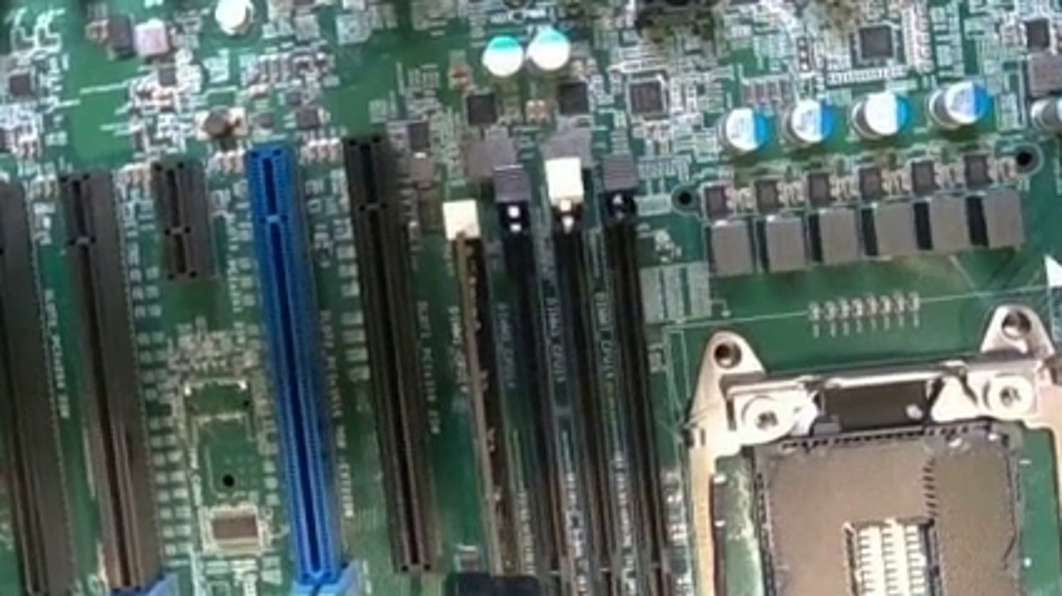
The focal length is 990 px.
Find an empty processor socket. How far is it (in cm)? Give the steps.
Pixel: (890, 562)
Opposite edges: (775, 585), (1017, 564)
Apparent size = √((1017 - 775)² + (585 - 564)²) = 243 px
Real size ≈ 4.7 cm
Distance from the camera = focal length · real size / apparent size = 990 · 4.7 / 243 = 19.1 cm
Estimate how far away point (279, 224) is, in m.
0.20
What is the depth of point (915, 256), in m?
0.20
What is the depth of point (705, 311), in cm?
20.2
